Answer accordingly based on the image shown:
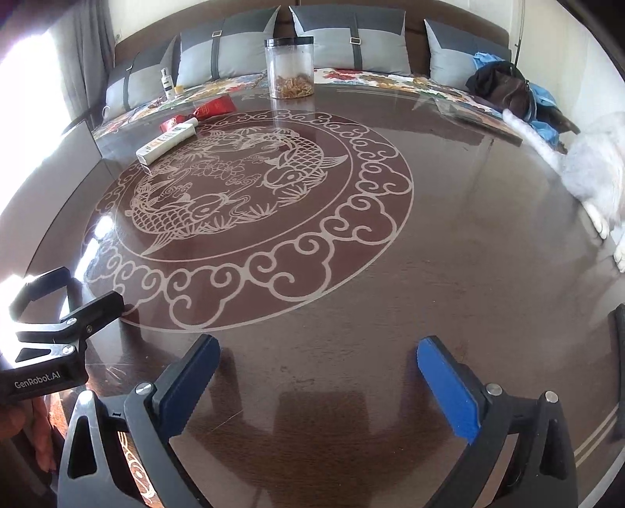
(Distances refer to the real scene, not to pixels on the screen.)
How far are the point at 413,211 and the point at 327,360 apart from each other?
0.413ft

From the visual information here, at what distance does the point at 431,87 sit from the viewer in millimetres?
731

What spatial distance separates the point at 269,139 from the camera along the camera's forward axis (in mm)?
241

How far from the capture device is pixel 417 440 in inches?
3.39

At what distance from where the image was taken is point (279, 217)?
167mm

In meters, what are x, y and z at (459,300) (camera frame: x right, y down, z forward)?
(0.087, 0.020, 0.127)

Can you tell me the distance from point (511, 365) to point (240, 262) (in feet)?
0.600

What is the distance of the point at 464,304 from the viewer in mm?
126

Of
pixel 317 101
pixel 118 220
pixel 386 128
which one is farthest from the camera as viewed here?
pixel 317 101

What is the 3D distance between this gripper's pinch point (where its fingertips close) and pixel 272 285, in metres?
0.038

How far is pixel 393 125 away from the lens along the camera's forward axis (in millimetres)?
266

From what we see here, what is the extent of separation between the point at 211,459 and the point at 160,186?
0.243m

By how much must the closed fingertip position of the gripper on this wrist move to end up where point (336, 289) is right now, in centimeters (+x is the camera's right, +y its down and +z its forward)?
(1.0, -2.4, 0.5)

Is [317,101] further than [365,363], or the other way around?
[317,101]

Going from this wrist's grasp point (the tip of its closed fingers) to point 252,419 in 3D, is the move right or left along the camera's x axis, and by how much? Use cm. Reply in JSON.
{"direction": "left", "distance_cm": 3.2}

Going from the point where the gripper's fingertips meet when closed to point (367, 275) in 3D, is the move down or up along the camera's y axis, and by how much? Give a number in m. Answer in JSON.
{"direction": "up", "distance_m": 0.032}

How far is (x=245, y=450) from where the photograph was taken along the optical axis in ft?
0.281

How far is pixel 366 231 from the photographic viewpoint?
0.518 feet

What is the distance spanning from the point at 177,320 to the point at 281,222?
95 millimetres

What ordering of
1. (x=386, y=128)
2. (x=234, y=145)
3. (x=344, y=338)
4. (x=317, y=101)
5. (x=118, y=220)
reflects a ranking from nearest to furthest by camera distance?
(x=344, y=338) → (x=118, y=220) → (x=234, y=145) → (x=386, y=128) → (x=317, y=101)

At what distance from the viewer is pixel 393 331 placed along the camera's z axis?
0.390ft

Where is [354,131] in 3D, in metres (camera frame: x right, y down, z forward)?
(0.044, -0.160, 0.248)

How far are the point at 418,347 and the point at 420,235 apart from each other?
80mm

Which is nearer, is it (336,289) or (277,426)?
(277,426)

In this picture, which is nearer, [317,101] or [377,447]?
[377,447]

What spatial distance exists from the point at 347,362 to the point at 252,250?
0.090 meters

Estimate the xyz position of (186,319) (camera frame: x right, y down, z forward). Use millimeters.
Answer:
(-76, 30, 124)
